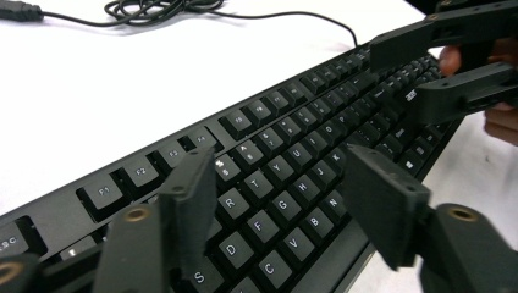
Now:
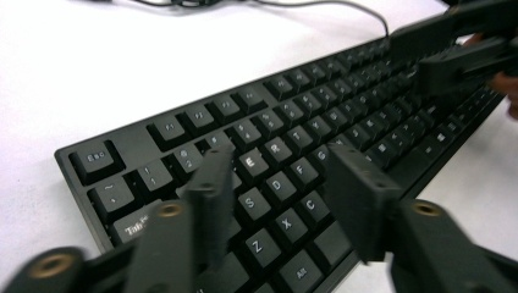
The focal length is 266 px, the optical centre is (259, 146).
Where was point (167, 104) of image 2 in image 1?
[110, 149]
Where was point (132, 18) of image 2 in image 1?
[69, 41]
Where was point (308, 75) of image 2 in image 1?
[270, 104]
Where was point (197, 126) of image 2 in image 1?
[138, 186]
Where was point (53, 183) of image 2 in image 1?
out of view
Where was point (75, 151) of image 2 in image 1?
out of view
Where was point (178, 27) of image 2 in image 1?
[125, 49]
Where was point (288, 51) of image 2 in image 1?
[251, 71]
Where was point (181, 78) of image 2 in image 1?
[127, 114]
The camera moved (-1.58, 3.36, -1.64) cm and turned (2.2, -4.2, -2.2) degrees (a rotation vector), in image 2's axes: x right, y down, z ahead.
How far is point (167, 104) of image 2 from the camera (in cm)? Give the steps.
Same point in image 1: (110, 149)
Lens distortion: small
Without the rotation = (110, 149) rotated by (-2.2, 4.2, 2.2) degrees = (134, 154)
Parallax in y = 154 − 104 = 50 px
Pixels from centre = 154 − 146 = 8 px
Depth = (focal length × move down − pixels from centre × move ahead) / parallax = (266 × 3.36 − 8 × (-1.64)) / 50 = (893.76 − (-13.12)) / 50 = 906.88 / 50 = 18.1 cm
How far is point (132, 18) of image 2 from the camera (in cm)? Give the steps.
Same point in image 1: (69, 41)
Lens distortion: small
Without the rotation = (69, 41) rotated by (-2.2, 4.2, 2.2) degrees = (103, 51)
Parallax in y = 51 − 18 = 33 px
Pixels from centre = 51 − 146 = -95 px
Depth = (focal length × move down − pixels from centre × move ahead) / parallax = (266 × 3.36 − (-95) × (-1.64)) / 33 = (893.76 − 155.8) / 33 = 737.96 / 33 = 22.4 cm
